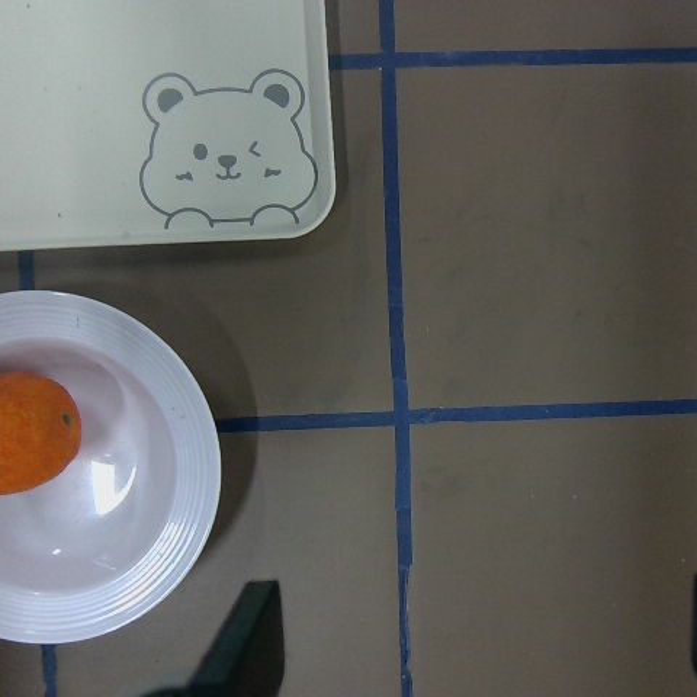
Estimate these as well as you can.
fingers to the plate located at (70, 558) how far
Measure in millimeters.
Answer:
Something like 389 millimeters.
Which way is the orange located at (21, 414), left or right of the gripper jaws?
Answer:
The answer is left.
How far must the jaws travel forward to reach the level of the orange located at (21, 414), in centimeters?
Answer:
23.0 centimeters in the pointing direction.
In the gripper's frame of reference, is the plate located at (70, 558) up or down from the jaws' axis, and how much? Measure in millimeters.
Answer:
Move the gripper 112 millimeters down.
